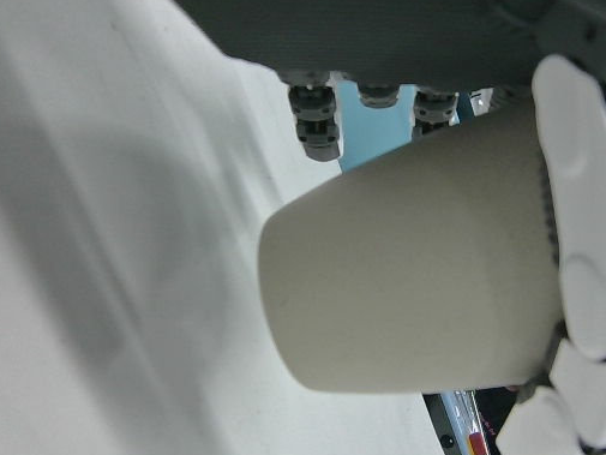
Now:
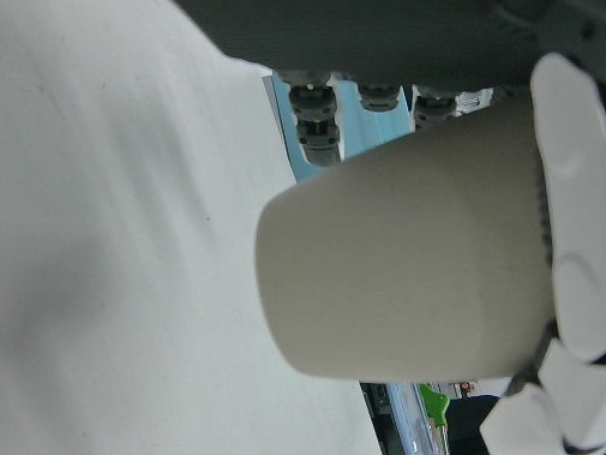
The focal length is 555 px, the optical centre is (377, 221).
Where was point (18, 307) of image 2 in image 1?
[122, 261]
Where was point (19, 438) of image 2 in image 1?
[142, 401]
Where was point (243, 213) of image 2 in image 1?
[293, 174]
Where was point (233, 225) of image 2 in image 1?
[287, 186]
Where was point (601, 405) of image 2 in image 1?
on the gripper
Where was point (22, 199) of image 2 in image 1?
[109, 145]
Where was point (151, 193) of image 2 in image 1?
[218, 148]
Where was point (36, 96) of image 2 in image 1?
[106, 35]
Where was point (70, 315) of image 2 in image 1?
[168, 270]
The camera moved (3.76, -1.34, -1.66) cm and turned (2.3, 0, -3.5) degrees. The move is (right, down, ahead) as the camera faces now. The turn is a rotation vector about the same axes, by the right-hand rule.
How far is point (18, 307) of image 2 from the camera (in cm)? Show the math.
Same point in image 1: (122, 261)
Lens distortion: small
Corrected for the turn = (122, 261) rotated by (-2.3, 0, 3.5) degrees = (119, 268)
Disparity in x = 119 - 18 = 101 px
Pixels from centre = 119 - 377 = -258 px
Depth = (focal length × move right - pixels from centre × move ahead) / disparity = (555 × 3.76 - (-258) × (-1.66)) / 101 = (2086.8 - 428.28) / 101 = 1658.52 / 101 = 16.4 cm
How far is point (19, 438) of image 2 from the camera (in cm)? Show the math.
Same point in image 1: (142, 401)
Lens distortion: small
Corrected for the turn = (142, 401) rotated by (-2.3, 0, 3.5) degrees = (127, 411)
Disparity in x = 127 - 19 = 108 px
Pixels from centre = 127 - 377 = -250 px
Depth = (focal length × move right - pixels from centre × move ahead) / disparity = (555 × 3.76 - (-250) × (-1.66)) / 108 = (2086.8 - 415) / 108 = 1671.8 / 108 = 15.5 cm
